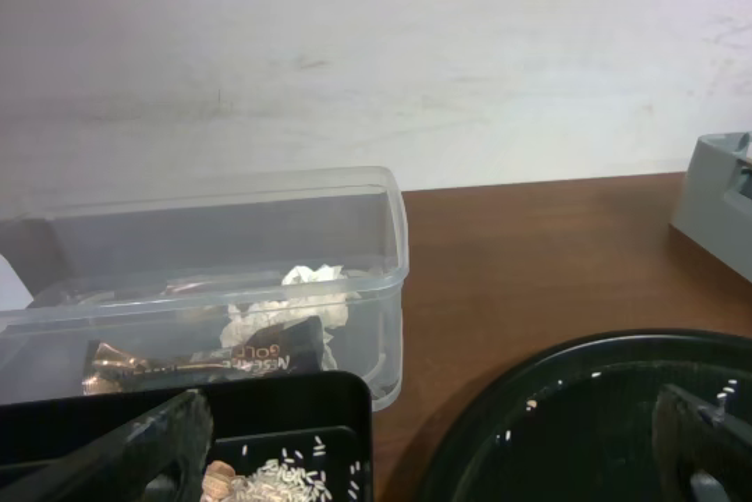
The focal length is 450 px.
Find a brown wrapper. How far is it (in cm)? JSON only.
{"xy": [284, 349], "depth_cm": 28.3}
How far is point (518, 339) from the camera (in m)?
0.365
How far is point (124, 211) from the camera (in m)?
0.398
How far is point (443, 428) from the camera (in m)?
0.292
